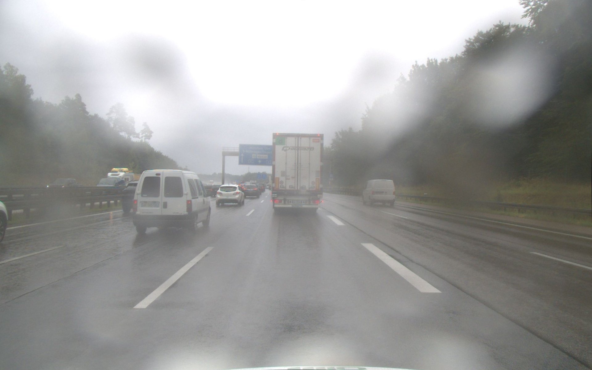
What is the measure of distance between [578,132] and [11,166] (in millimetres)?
75813

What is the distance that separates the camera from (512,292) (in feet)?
24.0

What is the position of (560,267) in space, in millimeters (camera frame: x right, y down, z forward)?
(5075, 1588, 9721)

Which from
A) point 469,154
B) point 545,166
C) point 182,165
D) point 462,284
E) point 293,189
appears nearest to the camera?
point 462,284

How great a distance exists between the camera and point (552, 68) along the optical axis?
46232mm

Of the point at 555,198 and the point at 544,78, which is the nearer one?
the point at 555,198

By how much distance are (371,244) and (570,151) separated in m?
32.6

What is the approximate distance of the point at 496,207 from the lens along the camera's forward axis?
3502 centimetres

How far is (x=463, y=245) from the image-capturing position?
13.3 meters

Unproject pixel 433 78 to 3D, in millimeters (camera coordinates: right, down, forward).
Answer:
(20748, -15402, 77582)

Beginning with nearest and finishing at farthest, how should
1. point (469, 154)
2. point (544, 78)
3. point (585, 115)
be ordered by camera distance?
point (585, 115) → point (544, 78) → point (469, 154)

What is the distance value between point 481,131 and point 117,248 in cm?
4608

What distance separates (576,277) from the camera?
8642 millimetres

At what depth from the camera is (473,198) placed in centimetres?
4075

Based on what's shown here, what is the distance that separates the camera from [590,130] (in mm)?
38980

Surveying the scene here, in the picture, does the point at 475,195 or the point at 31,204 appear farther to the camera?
the point at 475,195

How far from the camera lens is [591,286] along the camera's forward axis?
7885mm

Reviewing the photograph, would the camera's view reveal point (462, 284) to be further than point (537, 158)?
No

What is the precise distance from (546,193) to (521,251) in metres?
21.6

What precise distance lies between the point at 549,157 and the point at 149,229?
121 ft

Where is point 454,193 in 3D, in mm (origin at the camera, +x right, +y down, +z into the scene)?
(14550, 997, 47072)

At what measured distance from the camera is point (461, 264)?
995 cm

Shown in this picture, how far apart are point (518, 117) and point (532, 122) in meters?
3.58
